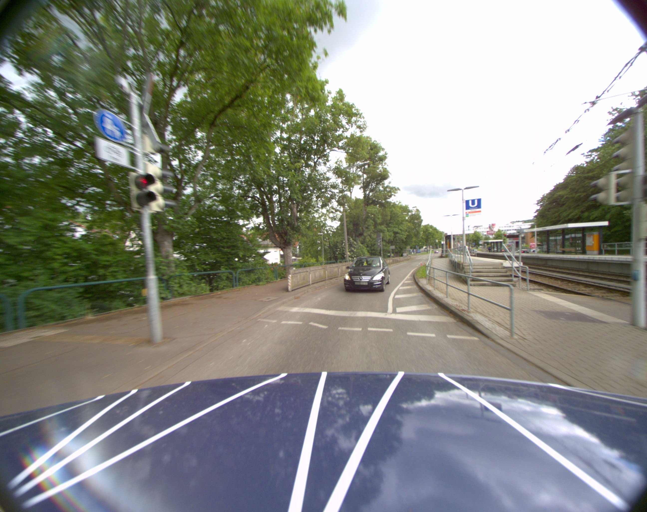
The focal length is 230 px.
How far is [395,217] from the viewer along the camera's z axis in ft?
184

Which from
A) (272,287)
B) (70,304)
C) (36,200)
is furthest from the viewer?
(272,287)

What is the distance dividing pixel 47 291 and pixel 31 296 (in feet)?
2.63

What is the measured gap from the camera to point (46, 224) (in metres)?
5.41

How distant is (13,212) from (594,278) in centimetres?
2456

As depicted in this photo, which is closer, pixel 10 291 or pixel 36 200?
pixel 10 291

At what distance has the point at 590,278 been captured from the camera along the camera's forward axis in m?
12.9

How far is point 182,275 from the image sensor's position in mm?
7887

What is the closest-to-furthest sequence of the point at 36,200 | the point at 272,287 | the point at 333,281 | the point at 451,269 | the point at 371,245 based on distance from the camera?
the point at 36,200 → the point at 272,287 → the point at 333,281 → the point at 451,269 → the point at 371,245

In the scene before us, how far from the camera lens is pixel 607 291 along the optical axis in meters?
8.78

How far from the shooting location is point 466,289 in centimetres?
970

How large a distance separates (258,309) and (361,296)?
4142mm

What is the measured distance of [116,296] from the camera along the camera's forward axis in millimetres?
7810

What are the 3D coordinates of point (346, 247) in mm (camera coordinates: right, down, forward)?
(2388, -1210, 24632)

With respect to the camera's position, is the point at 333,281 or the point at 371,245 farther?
the point at 371,245

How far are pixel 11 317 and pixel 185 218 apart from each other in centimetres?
442

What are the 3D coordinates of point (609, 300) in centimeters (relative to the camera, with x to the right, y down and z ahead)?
(986, 144, 787)

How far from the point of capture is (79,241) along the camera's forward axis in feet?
26.7

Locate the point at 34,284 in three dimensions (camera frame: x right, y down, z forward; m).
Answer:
(-8.12, 0.74, 6.35)

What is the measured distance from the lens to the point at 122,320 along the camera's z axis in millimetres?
5906

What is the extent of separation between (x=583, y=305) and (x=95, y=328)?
1267 centimetres

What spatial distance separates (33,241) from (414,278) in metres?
16.3
